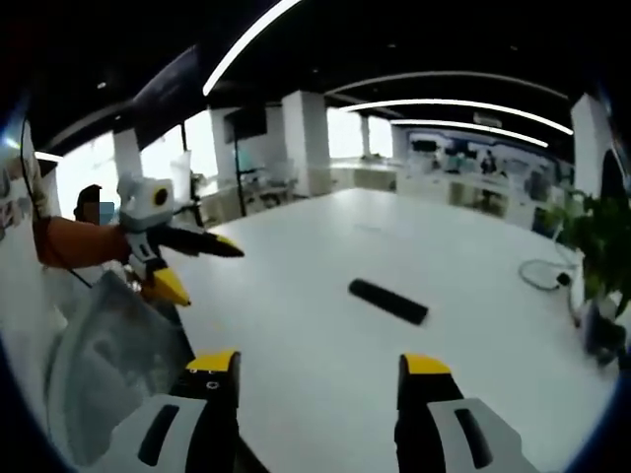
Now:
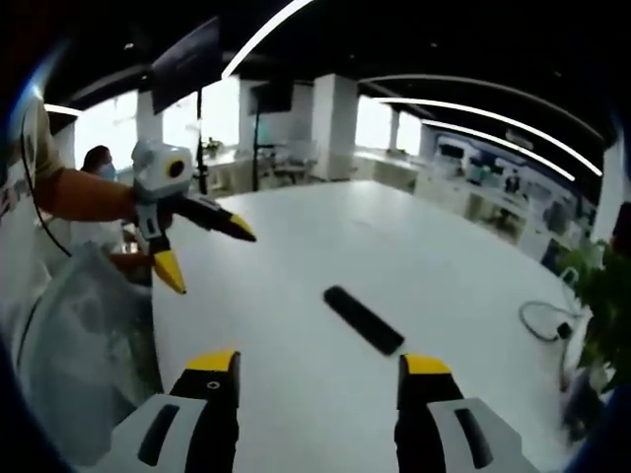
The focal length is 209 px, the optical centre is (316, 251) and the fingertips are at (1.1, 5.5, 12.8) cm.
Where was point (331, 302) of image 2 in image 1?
[356, 292]
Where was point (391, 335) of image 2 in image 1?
[416, 308]
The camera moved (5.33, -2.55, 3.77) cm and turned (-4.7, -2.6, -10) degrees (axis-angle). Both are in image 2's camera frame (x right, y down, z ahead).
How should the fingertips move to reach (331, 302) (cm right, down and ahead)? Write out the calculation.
Same point in image 1: (356, 292)
Lens distortion: small
Without the rotation = (356, 292) rotated by (4.7, 2.6, 10) degrees = (359, 282)
Shift in x = 359 - 331 = 28 px
Pixels from centre = 359 - 316 = 43 px
Depth = (focal length * move right - pixels from centre * move ahead) / shift = (209 * 5.33 - 43 * 3.77) / 28 = (1113.97 - 162.11) / 28 = 951.86 / 28 = 34.0 cm
Right of the camera = (x - centre x) * depth / focal length = (331 - 316) * 34.0 / 209 = 2.4 cm
Down from the camera = (y - centre y) * depth / focal length = (302 - 251) * 34.0 / 209 = 8.3 cm
Offset = (right, down, depth) - fingertips = (2.4, 8.3, 34.0) - (1.1, 5.5, 12.8) = (1.3, 2.8, 21.2) cm
Would the fingertips close on that exact spot? no
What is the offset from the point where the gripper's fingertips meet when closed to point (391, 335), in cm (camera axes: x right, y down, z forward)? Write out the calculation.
Same point in image 1: (416, 308)
Lens distortion: noticeable, but triangulation still works here
Without the rotation = (416, 308) rotated by (4.7, 2.6, 10) degrees = (415, 308)
Shift in y = 308 - 335 = -27 px
Pixels from centre = 308 - 251 = 57 px
Depth = (focal length * move down - pixels from centre * move ahead) / shift = (209 * (-2.55) - 57 * 3.77) / (-27) = (-532.95 - 214.89) / (-27) = -747.84 / (-27) = 27.7 cm
Right of the camera ≈ 11.1 cm
Down from the camera ≈ 12.4 cm
Offset = (right, down, depth) - fingertips = (11.1, 12.4, 27.7) - (1.1, 5.5, 12.8) = (10.0, 6.9, 14.9) cm
Would the fingertips close on that exact spot? no
